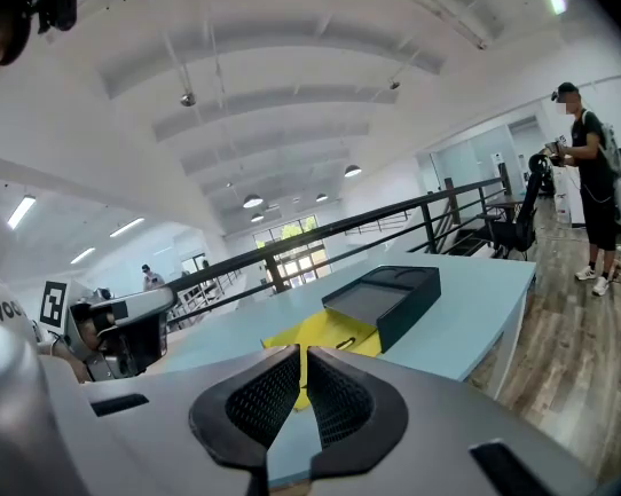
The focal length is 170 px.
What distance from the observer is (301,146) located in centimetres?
444.6

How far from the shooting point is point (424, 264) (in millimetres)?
643

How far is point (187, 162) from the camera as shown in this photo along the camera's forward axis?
3323 millimetres

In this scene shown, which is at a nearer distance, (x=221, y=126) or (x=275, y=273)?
(x=275, y=273)

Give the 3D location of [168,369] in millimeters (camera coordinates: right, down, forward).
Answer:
(-476, 401, 398)

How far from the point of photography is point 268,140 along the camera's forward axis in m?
3.859

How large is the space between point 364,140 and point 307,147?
1887 millimetres

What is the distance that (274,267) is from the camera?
1.034 m

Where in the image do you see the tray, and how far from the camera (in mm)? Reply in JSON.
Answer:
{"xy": [320, 336], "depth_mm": 405}

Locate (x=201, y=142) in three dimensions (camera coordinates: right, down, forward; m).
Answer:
(-2.278, -2.278, 3.024)

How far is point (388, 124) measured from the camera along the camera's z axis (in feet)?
13.128

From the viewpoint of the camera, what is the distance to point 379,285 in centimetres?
44.8

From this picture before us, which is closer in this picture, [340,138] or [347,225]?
[347,225]

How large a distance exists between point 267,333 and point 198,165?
4.646 metres

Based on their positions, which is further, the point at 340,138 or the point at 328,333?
the point at 340,138

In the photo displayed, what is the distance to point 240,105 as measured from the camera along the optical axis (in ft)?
8.624

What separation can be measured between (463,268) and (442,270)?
71 millimetres

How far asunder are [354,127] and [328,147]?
94.1cm
